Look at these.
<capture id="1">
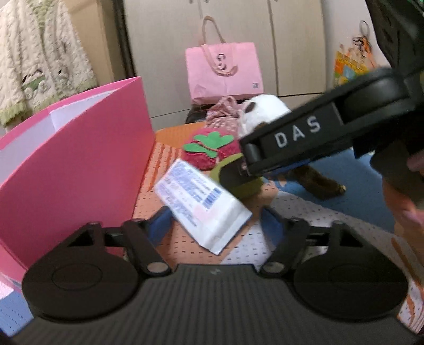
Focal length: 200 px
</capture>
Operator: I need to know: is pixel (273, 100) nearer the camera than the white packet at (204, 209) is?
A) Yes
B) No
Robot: B)
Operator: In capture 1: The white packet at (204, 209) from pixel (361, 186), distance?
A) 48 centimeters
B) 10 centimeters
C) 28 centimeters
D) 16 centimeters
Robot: D)
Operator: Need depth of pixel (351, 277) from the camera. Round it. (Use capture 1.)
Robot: 5 centimeters.
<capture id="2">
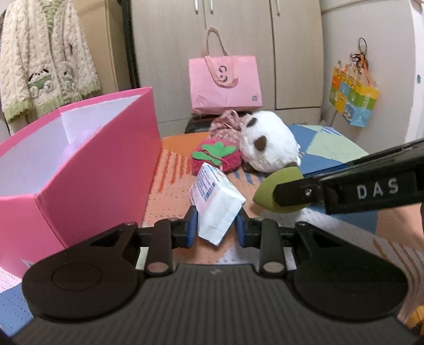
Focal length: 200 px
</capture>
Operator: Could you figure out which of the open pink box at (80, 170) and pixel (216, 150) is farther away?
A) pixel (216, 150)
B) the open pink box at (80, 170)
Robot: A)
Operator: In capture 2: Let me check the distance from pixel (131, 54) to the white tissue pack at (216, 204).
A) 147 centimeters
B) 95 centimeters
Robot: B)
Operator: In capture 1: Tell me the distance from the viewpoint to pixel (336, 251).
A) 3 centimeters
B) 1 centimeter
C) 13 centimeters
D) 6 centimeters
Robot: D)
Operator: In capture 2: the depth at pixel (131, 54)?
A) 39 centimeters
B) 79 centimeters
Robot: B)
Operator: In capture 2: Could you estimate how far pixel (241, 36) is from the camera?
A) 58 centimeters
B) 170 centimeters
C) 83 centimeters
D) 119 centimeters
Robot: C)
